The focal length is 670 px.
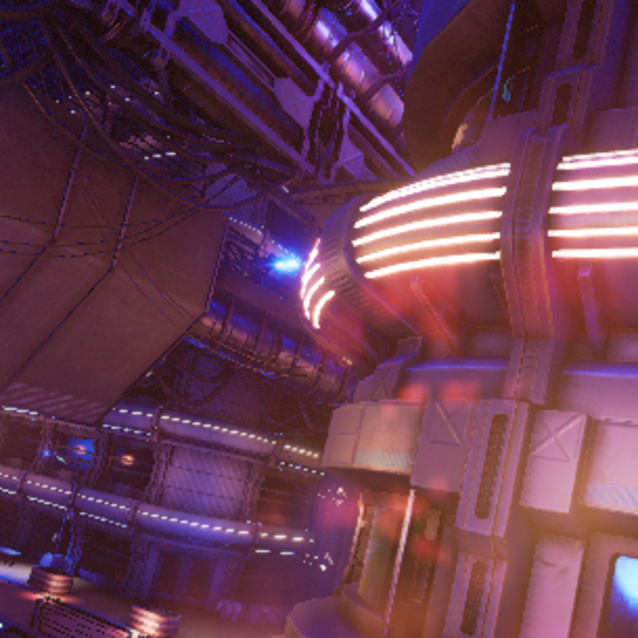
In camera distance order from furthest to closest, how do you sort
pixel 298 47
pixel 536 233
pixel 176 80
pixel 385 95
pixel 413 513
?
pixel 385 95, pixel 298 47, pixel 176 80, pixel 413 513, pixel 536 233

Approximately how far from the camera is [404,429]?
572cm

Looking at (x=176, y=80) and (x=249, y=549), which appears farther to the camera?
(x=249, y=549)

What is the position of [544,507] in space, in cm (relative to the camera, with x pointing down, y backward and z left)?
(137, -456, -165)

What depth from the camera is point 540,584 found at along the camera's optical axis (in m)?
4.87

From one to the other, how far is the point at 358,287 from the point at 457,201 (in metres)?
1.37

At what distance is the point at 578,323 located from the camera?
16.9 ft

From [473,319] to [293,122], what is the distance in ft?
38.1

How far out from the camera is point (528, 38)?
22.8ft

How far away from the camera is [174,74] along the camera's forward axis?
14819 mm

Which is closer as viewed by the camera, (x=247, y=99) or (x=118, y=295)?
(x=247, y=99)

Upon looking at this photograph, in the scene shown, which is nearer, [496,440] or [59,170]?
[496,440]

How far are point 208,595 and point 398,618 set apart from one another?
29286 millimetres

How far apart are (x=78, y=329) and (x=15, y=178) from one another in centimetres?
385

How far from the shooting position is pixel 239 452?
109ft

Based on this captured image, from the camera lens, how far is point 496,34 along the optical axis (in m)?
7.26

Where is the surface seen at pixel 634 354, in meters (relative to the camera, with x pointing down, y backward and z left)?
(0.27, -4.85, -2.40)

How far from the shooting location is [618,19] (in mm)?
5858

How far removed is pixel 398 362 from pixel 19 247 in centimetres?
1161

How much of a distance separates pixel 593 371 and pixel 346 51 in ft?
48.7

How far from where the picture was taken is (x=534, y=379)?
484 centimetres

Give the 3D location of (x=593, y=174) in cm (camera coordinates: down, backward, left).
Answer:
(-94, -451, -185)

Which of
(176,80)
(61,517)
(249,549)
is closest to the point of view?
(176,80)
